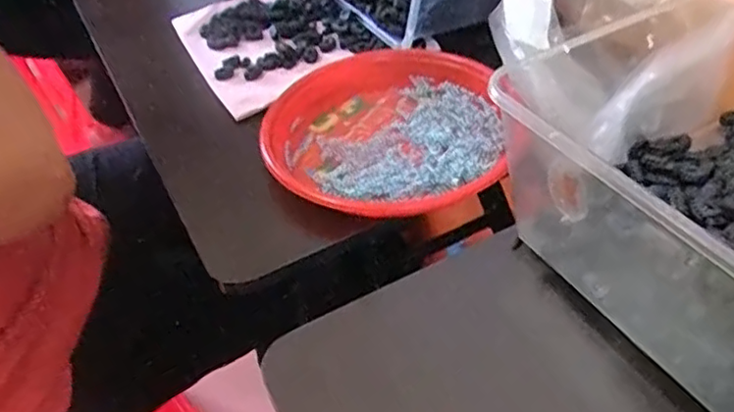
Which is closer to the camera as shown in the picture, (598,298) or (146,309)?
(598,298)

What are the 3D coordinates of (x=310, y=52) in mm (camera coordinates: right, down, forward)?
(-67, -182, 761)

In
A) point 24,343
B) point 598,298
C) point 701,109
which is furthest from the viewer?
point 24,343

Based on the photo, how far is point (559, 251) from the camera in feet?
1.545

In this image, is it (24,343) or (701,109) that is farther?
(24,343)

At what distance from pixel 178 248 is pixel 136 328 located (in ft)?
0.316

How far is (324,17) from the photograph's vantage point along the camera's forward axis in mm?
820

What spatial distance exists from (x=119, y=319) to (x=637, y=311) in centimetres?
53.2

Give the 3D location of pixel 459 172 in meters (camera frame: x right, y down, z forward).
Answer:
(0.081, -0.030, 0.560)

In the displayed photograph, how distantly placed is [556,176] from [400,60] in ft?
1.104

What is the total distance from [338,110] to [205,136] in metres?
0.150

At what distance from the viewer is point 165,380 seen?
71.2 cm

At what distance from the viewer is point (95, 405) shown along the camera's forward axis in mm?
672

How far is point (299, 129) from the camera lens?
65.3 cm

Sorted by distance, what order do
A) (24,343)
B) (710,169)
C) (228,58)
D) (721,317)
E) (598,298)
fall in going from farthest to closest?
(228,58), (24,343), (710,169), (598,298), (721,317)

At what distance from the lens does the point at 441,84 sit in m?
0.680

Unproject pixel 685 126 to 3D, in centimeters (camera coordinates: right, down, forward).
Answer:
(28.0, -7.0, 56.5)

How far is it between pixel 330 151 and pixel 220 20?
35.4 centimetres

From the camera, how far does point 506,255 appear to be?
19.42 inches

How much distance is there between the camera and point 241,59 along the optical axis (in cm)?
75.9

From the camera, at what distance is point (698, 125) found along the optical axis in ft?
1.889

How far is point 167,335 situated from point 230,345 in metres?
0.070
